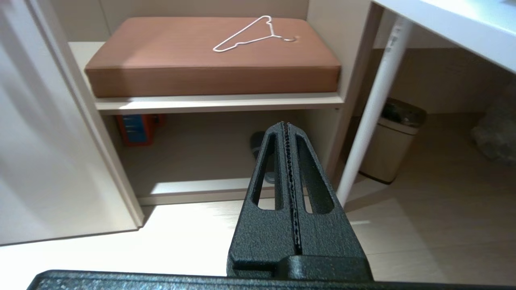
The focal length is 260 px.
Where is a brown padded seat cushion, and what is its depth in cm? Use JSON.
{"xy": [181, 52], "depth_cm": 72.8}
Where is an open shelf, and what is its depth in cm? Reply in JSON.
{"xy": [217, 102], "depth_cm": 72.2}
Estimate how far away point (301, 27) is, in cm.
94.7
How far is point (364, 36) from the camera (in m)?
0.62
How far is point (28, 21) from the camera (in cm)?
45.3
